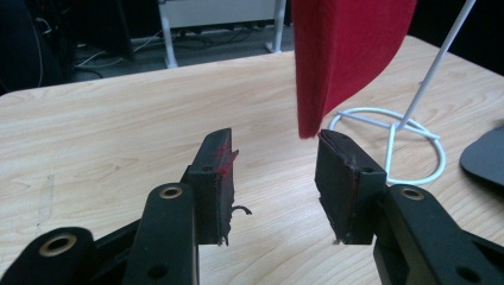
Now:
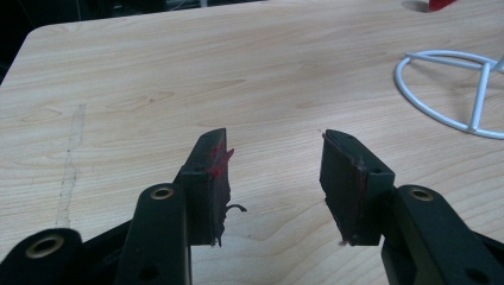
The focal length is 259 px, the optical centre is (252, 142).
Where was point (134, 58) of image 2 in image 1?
[101, 125]
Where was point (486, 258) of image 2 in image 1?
on the gripper
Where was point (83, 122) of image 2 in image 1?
[52, 194]
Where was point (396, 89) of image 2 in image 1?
hidden
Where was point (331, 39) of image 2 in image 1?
[277, 99]
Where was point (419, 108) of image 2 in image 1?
hidden
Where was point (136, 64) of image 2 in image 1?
[102, 131]
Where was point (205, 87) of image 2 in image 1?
[166, 151]
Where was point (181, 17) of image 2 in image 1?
[144, 80]
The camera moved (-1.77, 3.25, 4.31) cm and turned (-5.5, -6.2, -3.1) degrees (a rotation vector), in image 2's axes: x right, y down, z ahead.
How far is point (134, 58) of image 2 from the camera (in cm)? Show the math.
Match in image 1: (101, 125)
Lens distortion: small
Without the rotation = (101, 125) rotated by (5.5, 6.2, 3.1) degrees = (137, 94)
Shift in y = 94 - 58 = 36 px
Pixels from centre = 94 - 142 = -48 px
Depth = (focal length · move down - pixels from centre · move ahead) / shift = (259 · 3.25 - (-48) · 4.31) / 36 = (841.75 - (-206.88)) / 36 = 1048.63 / 36 = 29.1 cm
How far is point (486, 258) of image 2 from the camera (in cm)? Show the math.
Match in image 1: it moves with the camera, so can't triangulate
Depth ≈ 5.1 cm
